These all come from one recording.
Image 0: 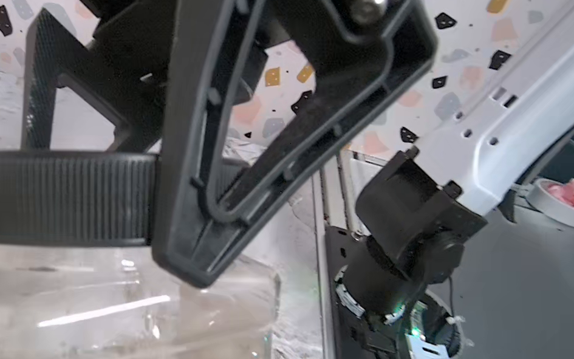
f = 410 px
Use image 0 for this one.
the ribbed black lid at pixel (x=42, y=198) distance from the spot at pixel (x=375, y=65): 8.5 cm
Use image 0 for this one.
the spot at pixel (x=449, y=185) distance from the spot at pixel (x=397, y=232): 5.1 cm
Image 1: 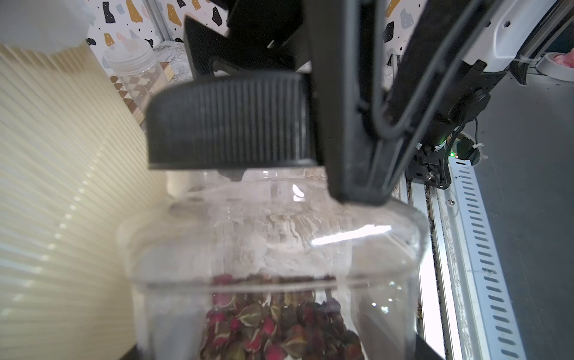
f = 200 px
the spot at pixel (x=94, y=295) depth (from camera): 10.9 cm
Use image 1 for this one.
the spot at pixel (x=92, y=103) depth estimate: 12.6 cm
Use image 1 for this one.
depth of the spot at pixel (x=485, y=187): 35.4 cm
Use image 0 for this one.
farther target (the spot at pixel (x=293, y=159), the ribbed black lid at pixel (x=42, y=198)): The spot at pixel (x=293, y=159)
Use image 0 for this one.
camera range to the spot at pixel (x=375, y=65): 11.6 cm
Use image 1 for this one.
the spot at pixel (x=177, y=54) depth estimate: 61.0 cm
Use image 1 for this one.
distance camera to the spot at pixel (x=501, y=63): 25.6 cm
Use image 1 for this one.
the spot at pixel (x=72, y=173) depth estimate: 10.3 cm
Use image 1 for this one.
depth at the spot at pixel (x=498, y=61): 25.4 cm
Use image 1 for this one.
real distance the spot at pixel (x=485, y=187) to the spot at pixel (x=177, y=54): 81.5 cm
